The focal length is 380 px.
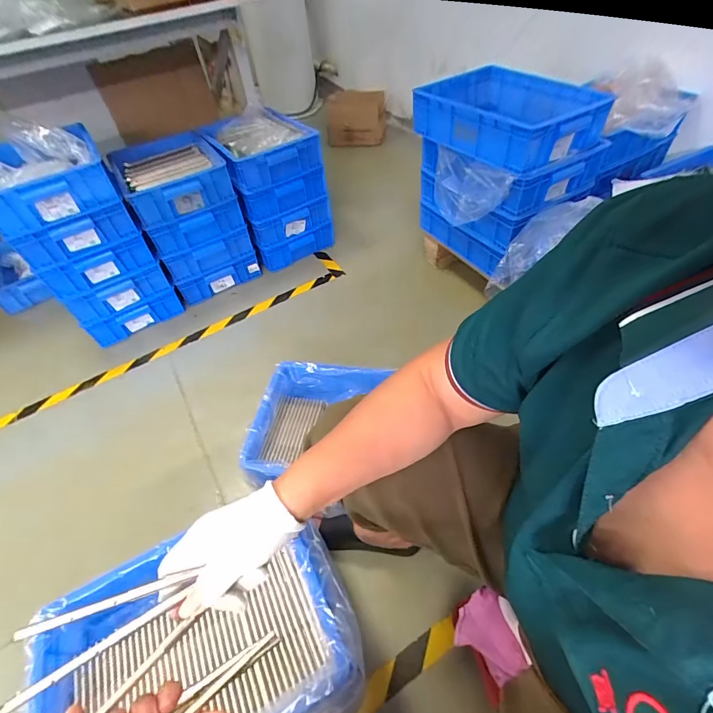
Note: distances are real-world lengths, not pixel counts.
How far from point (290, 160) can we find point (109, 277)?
25.31 inches

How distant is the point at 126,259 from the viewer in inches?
43.44

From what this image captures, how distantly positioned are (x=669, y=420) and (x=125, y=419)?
1.142 metres

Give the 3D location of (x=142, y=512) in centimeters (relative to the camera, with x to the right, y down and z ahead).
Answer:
(-50.2, 36.7, 90.2)

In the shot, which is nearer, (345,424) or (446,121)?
(345,424)

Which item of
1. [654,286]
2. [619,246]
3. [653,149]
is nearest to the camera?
[654,286]

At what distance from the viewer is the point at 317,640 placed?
556mm

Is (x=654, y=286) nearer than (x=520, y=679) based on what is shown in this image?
Yes

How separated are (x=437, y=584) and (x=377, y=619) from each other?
5.15 inches

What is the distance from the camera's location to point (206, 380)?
47.04 inches

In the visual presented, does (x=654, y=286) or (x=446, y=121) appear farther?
(x=446, y=121)

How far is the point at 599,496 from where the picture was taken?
0.666 feet

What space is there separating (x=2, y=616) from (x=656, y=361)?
1.209m

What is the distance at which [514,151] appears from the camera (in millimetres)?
863

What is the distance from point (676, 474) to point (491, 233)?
94.6cm

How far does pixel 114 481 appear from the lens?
0.929m

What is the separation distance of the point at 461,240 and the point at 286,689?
1091 millimetres

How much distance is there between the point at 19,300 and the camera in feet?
4.362

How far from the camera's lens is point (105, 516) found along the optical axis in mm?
888

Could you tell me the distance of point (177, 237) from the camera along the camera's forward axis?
3.780 feet

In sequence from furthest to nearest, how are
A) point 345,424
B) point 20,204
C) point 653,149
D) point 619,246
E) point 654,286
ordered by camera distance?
point 653,149 → point 20,204 → point 345,424 → point 619,246 → point 654,286

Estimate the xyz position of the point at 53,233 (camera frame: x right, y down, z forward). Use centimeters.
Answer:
(-76.3, -30.9, 96.7)

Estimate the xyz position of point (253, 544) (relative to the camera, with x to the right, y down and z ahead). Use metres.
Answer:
(-0.090, 0.164, 0.337)
